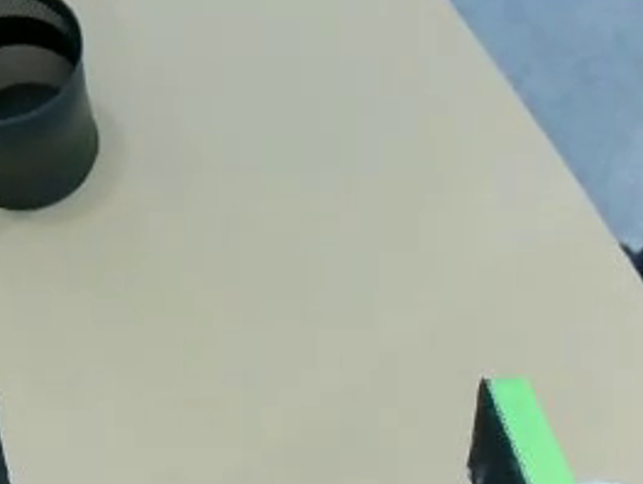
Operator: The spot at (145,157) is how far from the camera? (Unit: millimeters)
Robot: approximately 492 mm
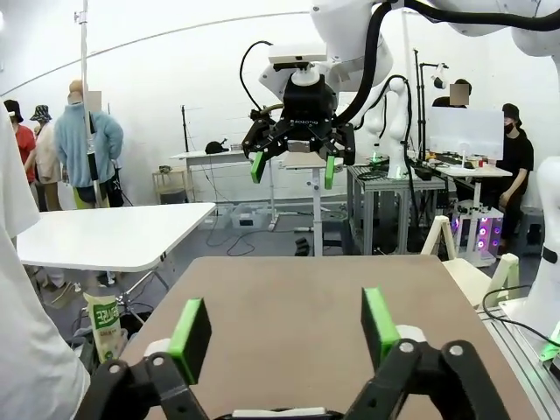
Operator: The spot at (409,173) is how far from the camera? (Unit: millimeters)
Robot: approximately 2185 mm
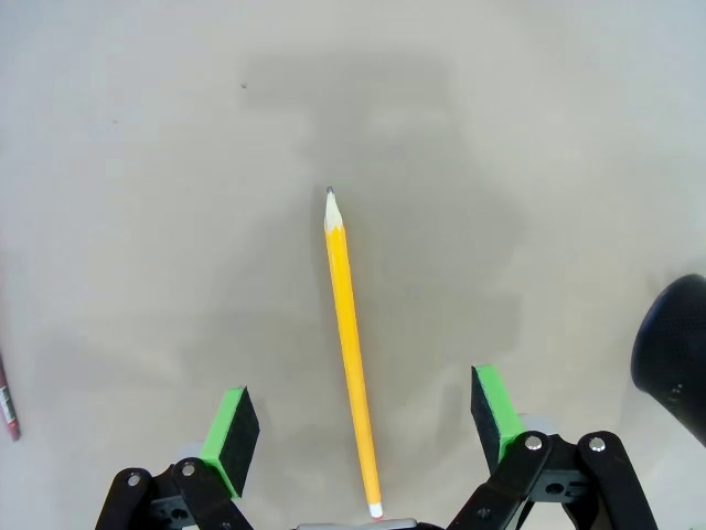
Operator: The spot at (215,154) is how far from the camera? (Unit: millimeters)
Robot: approximately 146 mm
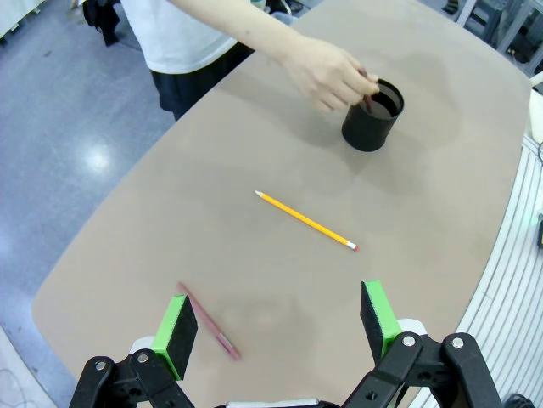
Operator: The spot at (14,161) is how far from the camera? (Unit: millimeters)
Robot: approximately 1636 mm
